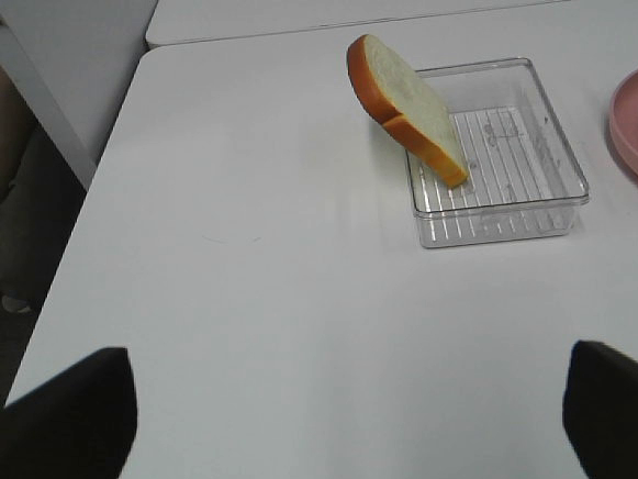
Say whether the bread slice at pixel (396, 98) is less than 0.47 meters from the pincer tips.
Yes
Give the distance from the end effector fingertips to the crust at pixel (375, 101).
32.9 centimeters
